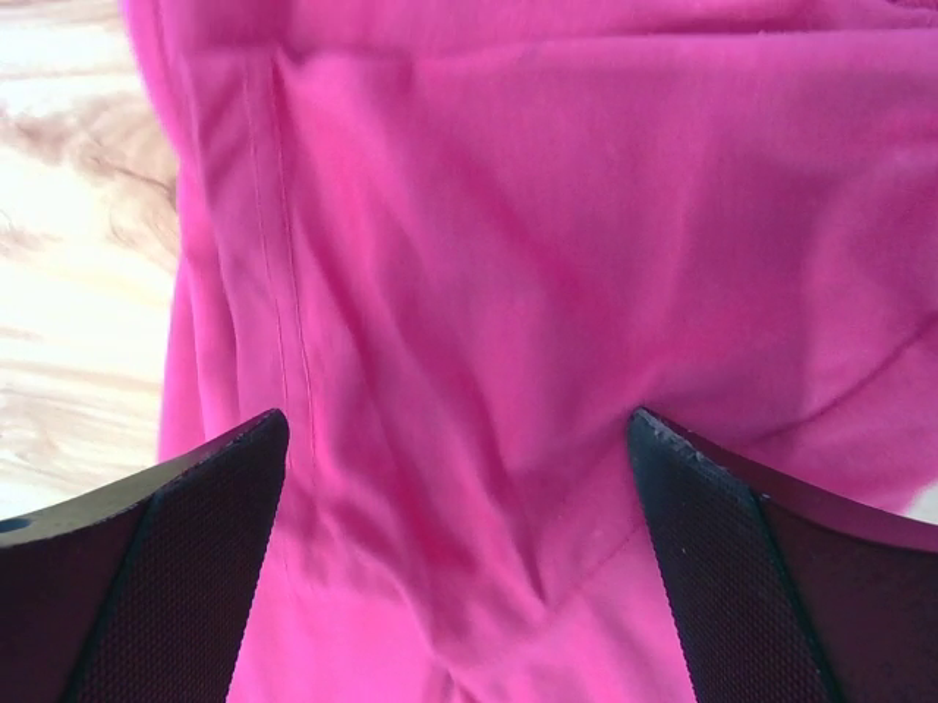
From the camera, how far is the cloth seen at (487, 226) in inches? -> 5.8 inches
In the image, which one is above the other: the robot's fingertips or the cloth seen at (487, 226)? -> the cloth seen at (487, 226)
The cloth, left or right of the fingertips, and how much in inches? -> 0.3 inches right
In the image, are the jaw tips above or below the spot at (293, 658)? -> above
